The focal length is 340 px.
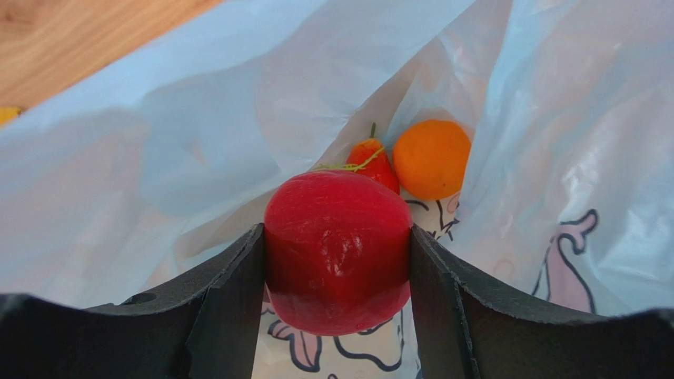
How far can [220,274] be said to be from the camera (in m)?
0.09

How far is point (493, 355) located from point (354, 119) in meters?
0.32

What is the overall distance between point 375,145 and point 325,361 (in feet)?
0.71

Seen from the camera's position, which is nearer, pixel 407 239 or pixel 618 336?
pixel 618 336

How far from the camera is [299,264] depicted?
0.13 m

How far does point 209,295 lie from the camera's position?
0.08 m

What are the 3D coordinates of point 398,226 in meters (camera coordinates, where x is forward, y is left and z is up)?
(0.137, -0.023, -0.013)

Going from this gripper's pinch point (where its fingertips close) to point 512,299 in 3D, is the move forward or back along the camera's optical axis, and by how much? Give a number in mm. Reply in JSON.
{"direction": "back", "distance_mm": 74}

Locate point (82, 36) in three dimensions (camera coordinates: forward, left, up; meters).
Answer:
(0.368, 0.283, 0.171)

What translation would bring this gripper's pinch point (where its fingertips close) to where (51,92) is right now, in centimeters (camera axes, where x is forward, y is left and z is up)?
(21.6, 31.2, 12.8)

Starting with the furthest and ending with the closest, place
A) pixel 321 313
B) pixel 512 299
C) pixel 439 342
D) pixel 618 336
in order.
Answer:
pixel 321 313, pixel 439 342, pixel 512 299, pixel 618 336

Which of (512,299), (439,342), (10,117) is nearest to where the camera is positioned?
(512,299)

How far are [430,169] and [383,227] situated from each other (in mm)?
173

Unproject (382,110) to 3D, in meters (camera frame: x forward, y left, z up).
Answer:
(0.361, -0.043, 0.087)

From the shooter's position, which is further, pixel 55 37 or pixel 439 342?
pixel 55 37

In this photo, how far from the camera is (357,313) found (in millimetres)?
131

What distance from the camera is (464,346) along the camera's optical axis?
81 millimetres

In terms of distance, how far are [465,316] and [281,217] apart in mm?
78

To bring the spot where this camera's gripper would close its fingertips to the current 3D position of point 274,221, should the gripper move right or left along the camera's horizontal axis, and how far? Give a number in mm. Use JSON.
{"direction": "left", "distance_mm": 26}

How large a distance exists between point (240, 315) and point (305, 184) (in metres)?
0.06

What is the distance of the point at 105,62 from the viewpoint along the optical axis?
0.37 metres

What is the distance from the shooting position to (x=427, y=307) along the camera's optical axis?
114 mm

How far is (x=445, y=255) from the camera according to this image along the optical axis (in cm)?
11.0

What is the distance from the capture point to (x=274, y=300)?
141 millimetres

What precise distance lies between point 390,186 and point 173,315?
0.27 m

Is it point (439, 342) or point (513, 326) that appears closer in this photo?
point (513, 326)

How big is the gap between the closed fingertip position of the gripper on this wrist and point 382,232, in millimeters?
24
